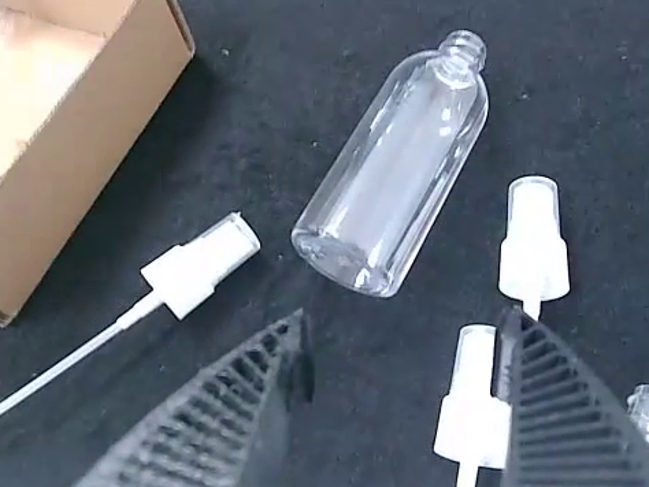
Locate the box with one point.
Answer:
[45,114]

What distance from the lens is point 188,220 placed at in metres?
0.25

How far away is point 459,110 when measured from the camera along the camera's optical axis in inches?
8.63

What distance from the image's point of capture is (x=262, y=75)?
0.27 m

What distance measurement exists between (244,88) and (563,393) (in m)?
0.20

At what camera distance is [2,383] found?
23.2 centimetres

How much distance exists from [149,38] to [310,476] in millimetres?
179

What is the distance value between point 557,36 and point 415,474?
0.600 feet

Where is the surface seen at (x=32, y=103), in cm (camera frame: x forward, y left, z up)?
(28.1, 13.0, 6.2)

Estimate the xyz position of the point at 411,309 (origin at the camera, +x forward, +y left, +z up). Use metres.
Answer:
(0.219, -0.031, -0.024)

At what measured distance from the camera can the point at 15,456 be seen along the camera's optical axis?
0.22 metres

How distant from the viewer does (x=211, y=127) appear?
26.2cm

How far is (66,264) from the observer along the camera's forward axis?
24.6cm

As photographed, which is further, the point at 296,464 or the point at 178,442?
the point at 296,464

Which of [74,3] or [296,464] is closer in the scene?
[296,464]

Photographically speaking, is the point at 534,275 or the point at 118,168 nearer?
the point at 534,275

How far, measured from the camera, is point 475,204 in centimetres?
23.1

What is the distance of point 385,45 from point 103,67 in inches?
4.52
